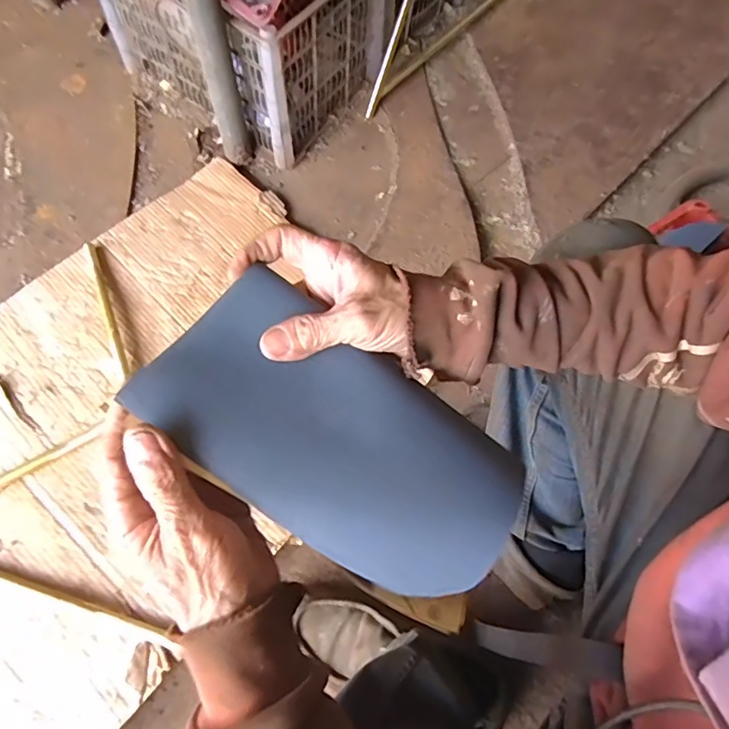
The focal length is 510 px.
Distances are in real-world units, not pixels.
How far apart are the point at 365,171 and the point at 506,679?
2.550 feet

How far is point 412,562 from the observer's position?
0.968ft

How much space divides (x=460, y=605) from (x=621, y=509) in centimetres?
20.3

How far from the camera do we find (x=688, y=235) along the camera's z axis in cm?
66.5

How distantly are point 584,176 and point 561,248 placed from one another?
1.940 feet

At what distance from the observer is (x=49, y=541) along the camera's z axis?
63.4cm

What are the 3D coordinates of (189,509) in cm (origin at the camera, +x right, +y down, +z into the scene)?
(-9.0, 7.4, 26.4)

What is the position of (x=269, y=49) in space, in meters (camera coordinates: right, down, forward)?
(-0.126, -0.419, 0.682)

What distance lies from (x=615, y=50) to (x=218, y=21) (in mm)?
778

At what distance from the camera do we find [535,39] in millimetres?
986

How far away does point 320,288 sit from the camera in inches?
13.61

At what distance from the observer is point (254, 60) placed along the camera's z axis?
727 millimetres

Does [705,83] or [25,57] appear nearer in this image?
[25,57]

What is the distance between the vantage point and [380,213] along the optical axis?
0.868 metres

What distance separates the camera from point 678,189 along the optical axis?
0.928m

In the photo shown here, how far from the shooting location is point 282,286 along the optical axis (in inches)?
13.38

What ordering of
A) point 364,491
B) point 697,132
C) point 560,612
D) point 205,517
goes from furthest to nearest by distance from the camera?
point 697,132
point 560,612
point 364,491
point 205,517

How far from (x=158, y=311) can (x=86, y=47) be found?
53.9 centimetres

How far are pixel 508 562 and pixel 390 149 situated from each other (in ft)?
2.279

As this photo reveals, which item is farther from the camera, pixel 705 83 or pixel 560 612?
pixel 705 83

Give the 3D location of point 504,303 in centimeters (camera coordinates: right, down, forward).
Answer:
(8.8, -3.8, 32.3)

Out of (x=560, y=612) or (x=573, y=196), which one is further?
(x=573, y=196)

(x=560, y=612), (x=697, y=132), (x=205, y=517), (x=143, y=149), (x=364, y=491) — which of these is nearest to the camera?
(x=205, y=517)
